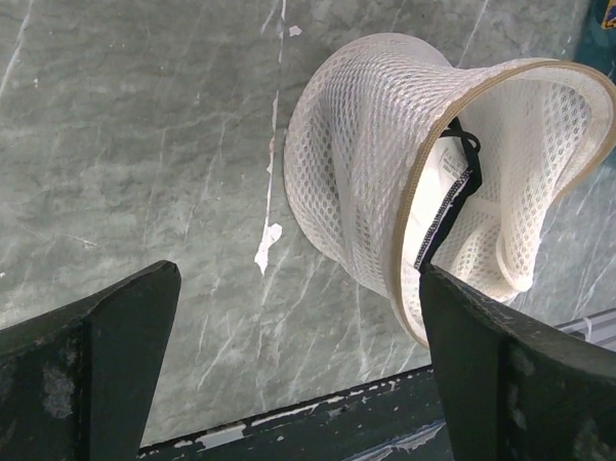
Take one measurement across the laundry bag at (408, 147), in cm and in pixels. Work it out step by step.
Real size: about 15.8 cm
Opposite edges: (307, 87), (540, 225)
Apparent size = sqrt((540 - 307)^2 + (225 - 87)^2) = 271 px
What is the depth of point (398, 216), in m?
0.162
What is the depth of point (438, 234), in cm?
31.5
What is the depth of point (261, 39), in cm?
25.6
